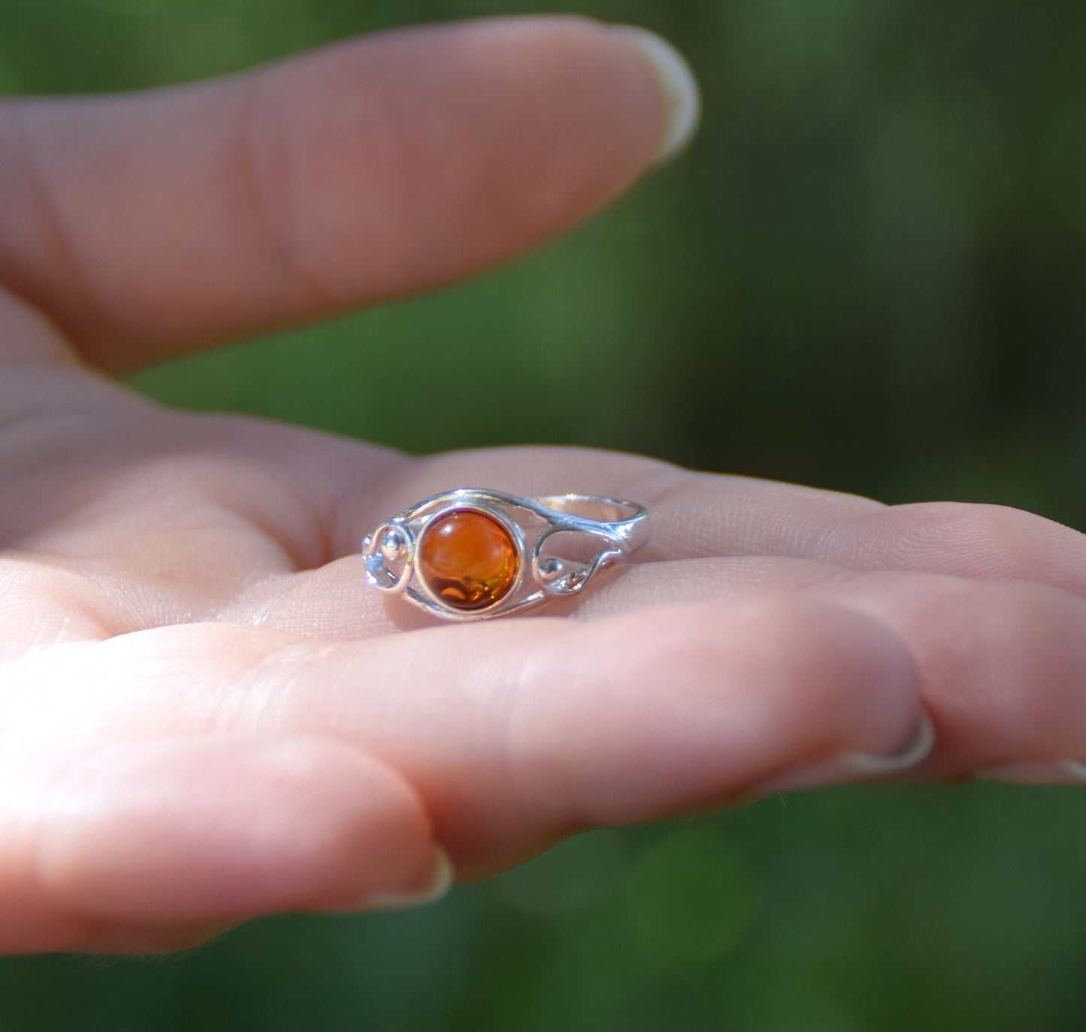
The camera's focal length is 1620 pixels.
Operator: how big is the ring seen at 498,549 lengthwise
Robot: Looks like 19 mm.
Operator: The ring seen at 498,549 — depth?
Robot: Its depth is about 110 mm.
